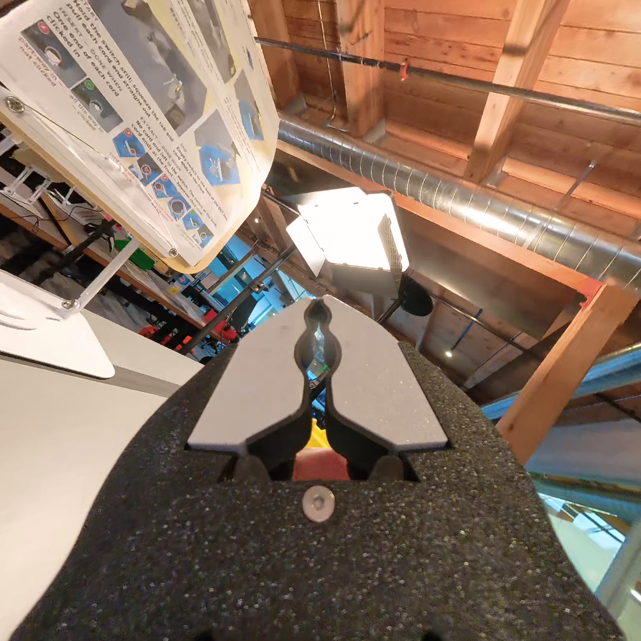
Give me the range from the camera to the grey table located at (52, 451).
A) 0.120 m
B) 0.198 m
B
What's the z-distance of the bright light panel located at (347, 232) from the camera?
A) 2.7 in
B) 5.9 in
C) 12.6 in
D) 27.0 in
D
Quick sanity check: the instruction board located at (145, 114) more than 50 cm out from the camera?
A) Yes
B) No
B
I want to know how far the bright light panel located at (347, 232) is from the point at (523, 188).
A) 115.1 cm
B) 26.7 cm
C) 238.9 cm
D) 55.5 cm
C
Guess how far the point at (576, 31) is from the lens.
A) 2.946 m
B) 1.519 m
B
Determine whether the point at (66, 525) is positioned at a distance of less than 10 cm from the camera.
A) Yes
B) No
B
